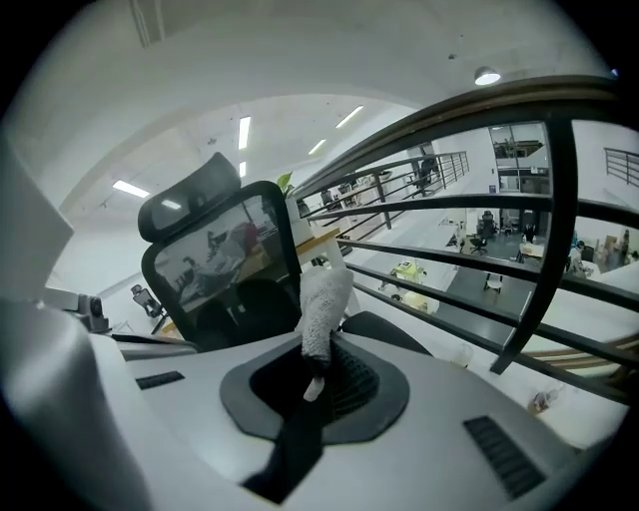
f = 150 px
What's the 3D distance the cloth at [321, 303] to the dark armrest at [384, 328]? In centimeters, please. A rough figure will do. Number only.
22
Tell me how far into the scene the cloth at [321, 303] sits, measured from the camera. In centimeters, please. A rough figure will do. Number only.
10
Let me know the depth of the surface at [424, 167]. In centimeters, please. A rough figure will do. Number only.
278
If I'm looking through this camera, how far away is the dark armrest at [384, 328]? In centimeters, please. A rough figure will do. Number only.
26
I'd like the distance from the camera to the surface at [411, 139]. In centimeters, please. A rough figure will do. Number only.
28
